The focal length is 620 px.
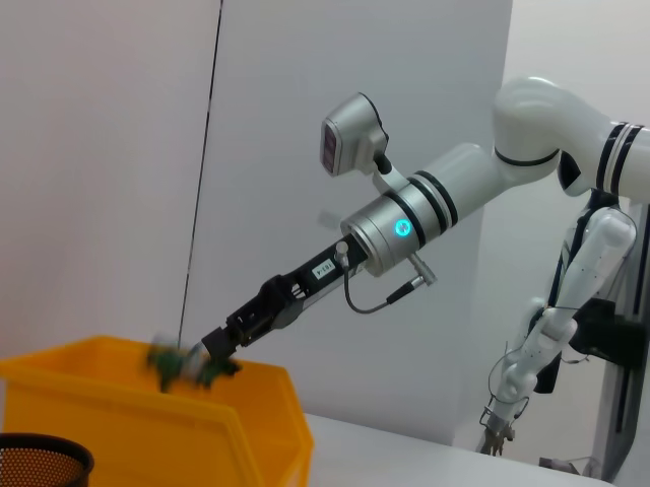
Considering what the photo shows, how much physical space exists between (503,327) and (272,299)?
2006mm

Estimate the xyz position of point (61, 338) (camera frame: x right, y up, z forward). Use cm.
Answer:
(-26.6, -9.5, 64.8)

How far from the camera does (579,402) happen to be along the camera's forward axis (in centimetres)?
240.3

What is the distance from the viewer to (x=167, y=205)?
0.818m

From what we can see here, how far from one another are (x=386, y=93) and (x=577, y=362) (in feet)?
5.843

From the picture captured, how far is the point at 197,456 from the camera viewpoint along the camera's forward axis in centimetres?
42.0

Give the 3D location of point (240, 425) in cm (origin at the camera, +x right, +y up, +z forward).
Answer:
(-5.1, -11.8, 40.9)

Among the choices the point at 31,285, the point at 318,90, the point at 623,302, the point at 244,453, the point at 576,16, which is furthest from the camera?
the point at 576,16

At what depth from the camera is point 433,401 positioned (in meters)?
0.812

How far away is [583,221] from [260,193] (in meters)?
1.435

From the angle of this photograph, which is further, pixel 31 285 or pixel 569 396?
pixel 569 396

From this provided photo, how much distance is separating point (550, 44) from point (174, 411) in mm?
2328

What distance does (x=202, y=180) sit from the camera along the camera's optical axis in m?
0.896

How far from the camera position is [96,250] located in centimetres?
68.6

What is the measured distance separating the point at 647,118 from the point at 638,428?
1.107 meters

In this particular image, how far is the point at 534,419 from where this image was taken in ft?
8.005

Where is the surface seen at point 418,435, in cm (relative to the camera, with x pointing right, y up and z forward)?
(13.2, -24.8, 81.3)

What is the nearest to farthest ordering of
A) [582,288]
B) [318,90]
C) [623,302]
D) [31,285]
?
[31,285] → [318,90] → [582,288] → [623,302]

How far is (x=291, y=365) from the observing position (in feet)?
2.825

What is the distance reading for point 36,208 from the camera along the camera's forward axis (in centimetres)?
58.9

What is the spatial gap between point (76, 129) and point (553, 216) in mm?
2048

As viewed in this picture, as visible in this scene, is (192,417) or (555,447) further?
(555,447)
